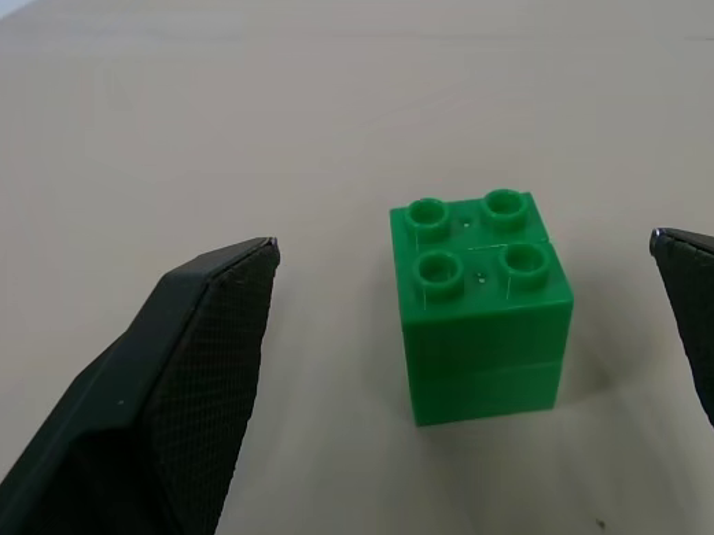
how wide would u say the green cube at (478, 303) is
Around 3.2 centimeters.

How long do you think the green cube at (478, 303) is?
Around 4.8 centimeters.

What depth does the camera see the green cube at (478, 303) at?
Around 10.0 centimeters.

